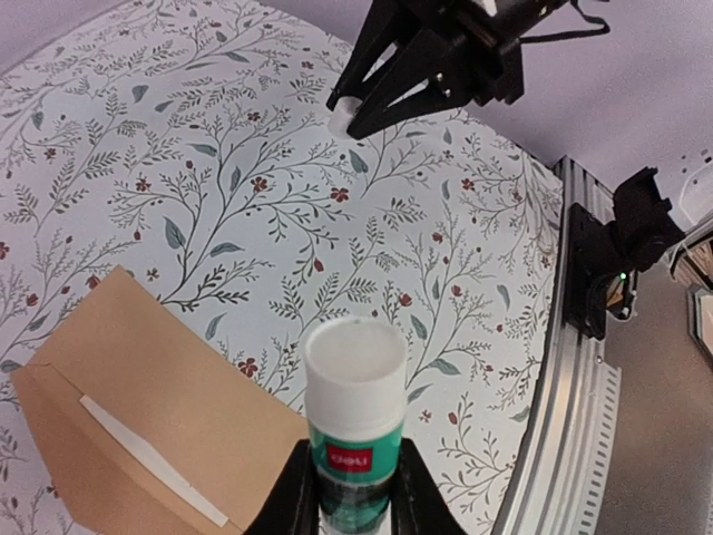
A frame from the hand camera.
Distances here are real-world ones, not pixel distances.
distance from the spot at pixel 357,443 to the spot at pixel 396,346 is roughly 1.9 centimeters
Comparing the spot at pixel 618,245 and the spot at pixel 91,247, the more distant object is the spot at pixel 618,245.
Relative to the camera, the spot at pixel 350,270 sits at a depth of 32.1 centimeters.
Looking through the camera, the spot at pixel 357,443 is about 6.1 centimeters away.
